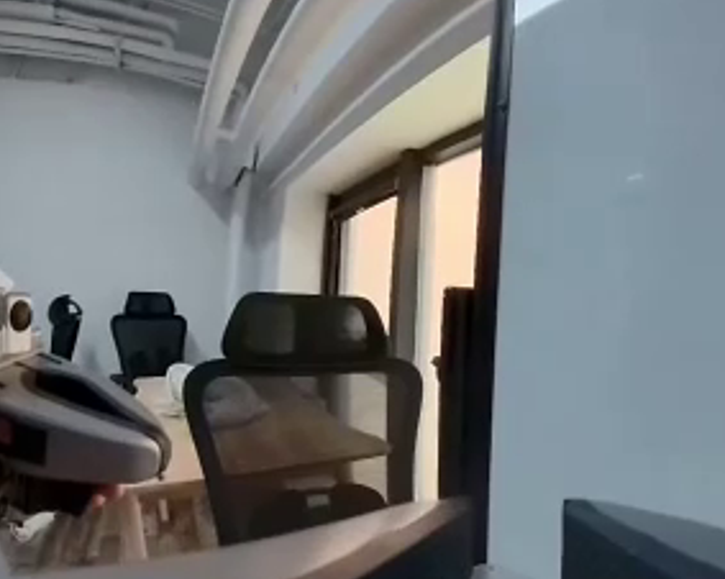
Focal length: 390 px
Checking: how far is the spot at pixel (298, 513) from my camera right now (cm)? Digits only.
81.6

Depth of the spot at pixel (318, 508) from the viewer (cm)? Digits only.
82.6

Estimate the depth separation of the spot at pixel (283, 1) relative to the spot at pixel (526, 390). [cm] Digits only.
242.0

Can you tell how far the spot at pixel (562, 106) is from the camera (cm)? Digits only.
17.7

Between the spot at pixel (377, 226) and the spot at pixel (254, 272), which is at greater depth?
spot at pixel (254, 272)

Give me the direct distance from the spot at pixel (283, 1) to the spot at pixel (562, 106). [cm] Digits only.
321.6

